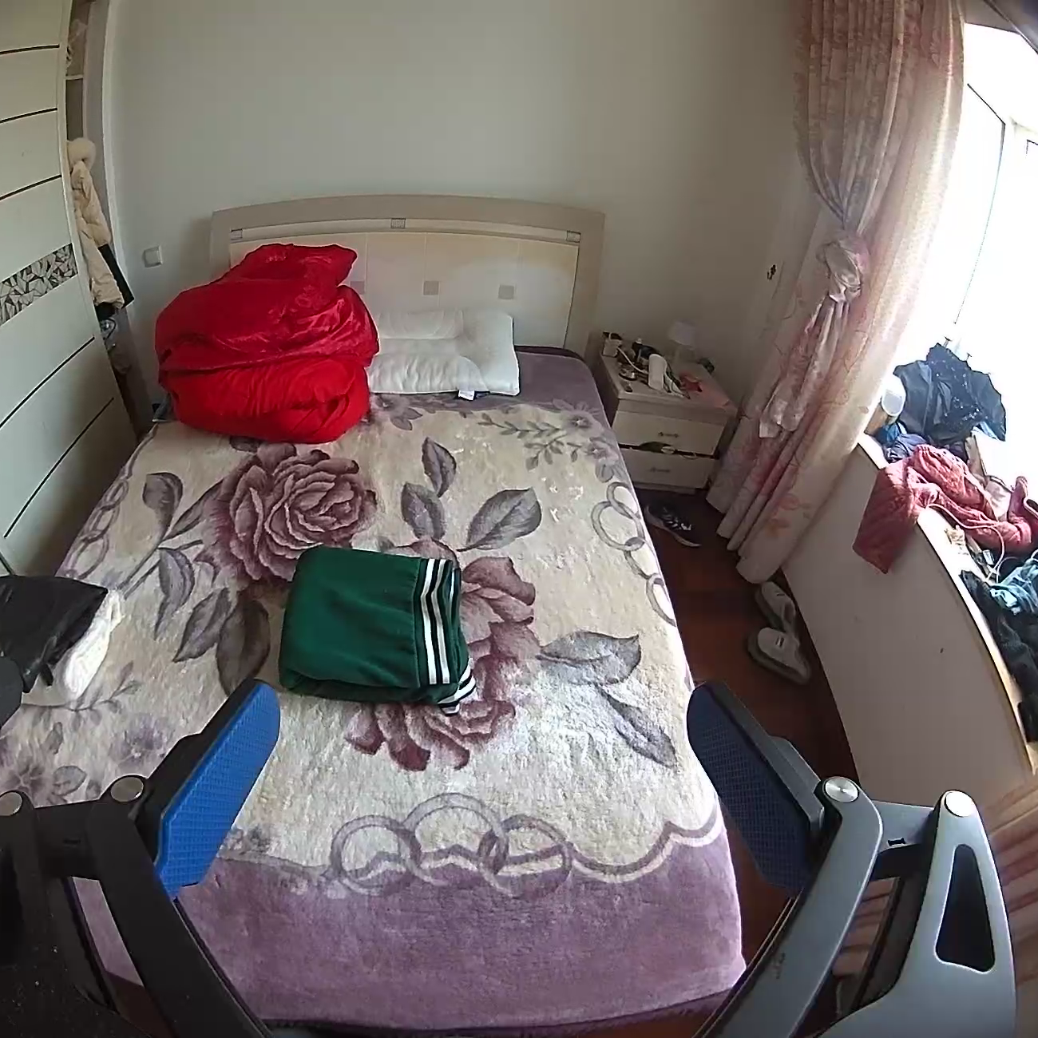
Input: Any idea how wide the green cloth is?
A) 37.4 centimeters B) 19.0 centimeters
Output: A
Input: Which sits further from the lens, the green cloth or the red garment at (266, 351)?
A) the red garment B) the green cloth
Output: A
